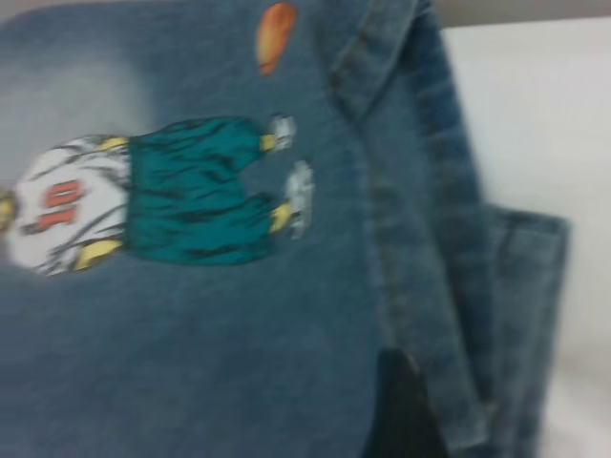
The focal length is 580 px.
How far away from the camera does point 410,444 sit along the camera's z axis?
88mm
